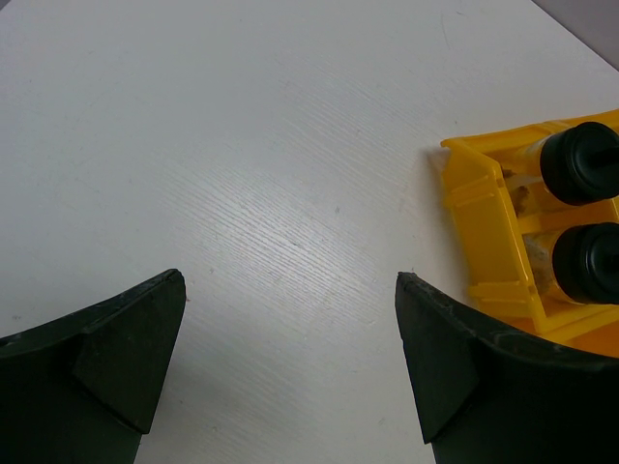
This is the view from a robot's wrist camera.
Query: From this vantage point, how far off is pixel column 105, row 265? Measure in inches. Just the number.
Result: 12
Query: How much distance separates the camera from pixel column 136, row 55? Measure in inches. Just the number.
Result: 13
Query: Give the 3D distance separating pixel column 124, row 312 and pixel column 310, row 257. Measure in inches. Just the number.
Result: 10
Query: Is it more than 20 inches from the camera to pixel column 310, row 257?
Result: no
